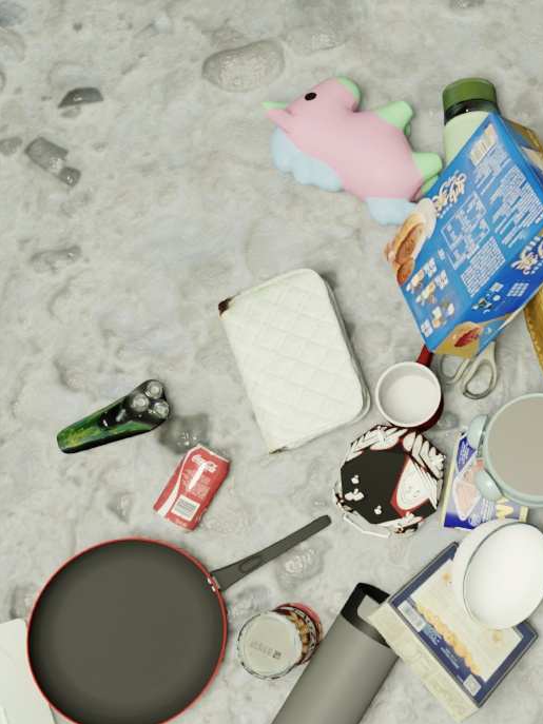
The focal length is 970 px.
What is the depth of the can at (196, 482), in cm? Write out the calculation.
Opposite edges: (213, 451), (170, 522)
Real span ≈ 9.6 cm
Apparent span = √((213 − 170)² + (522 − 451)²) = 83 px
Distance = focal length × real span ÷ apparent span = 970 × 9.6 ÷ 83 = 112.2 cm
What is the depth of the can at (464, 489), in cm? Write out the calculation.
Opposite edges: (465, 431), (465, 529)
Real span ≈ 11.1 cm
Apparent span = 529 − 431 = 98 px
Distance = focal length × real span ÷ apparent span = 970 × 11.1 ÷ 98 = 109.9 cm
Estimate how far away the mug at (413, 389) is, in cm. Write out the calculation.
Opposite edges: (423, 346), (423, 431)
Real span ≈ 9.7 cm
Apparent span = 431 − 346 = 85 px
Distance = focal length × real span ÷ apparent span = 970 × 9.7 ÷ 85 = 110.7 cm
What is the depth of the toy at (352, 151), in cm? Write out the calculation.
Opposite edges: (265, 102), (426, 184)
Real span ≈ 21.3 cm
Apparent span = √((426 − 265)² + (184 − 102)²) = 181 px
Distance = focal length × real span ÷ apparent span = 970 × 21.3 ÷ 181 = 114.1 cm
